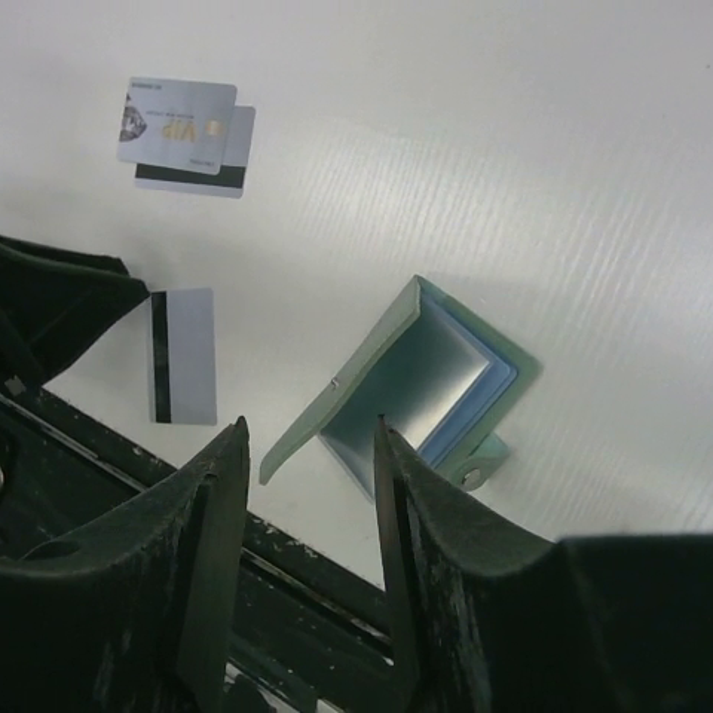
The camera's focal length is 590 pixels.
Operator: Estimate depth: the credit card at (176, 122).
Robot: approx. 36.1 cm
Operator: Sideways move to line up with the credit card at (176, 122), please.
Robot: 9.0 cm left
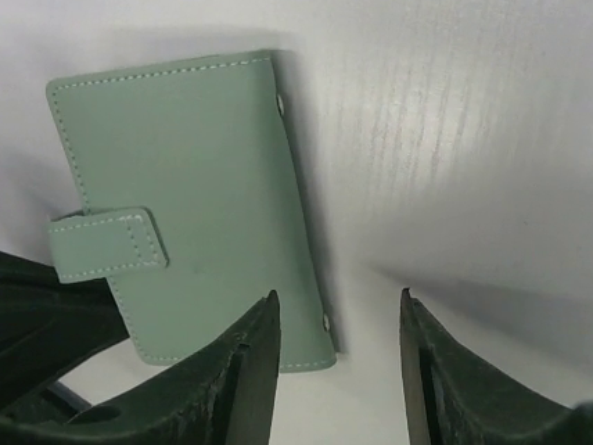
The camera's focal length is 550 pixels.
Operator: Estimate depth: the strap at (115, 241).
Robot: approx. 17.7 cm
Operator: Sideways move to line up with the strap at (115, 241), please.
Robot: 7.4 cm left
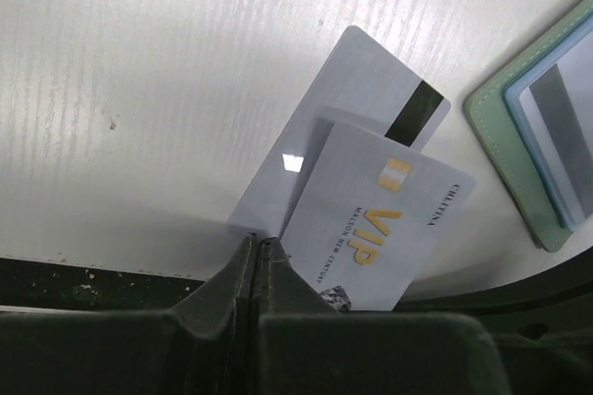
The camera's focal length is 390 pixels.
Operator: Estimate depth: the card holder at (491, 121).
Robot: approx. 15.0 cm
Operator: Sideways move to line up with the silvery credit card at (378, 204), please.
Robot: 4.2 cm right
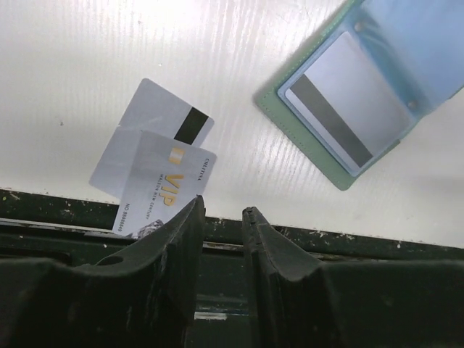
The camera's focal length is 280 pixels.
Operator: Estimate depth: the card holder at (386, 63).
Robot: approx. 18.5 cm
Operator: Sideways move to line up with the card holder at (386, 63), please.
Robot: 10.6 cm right
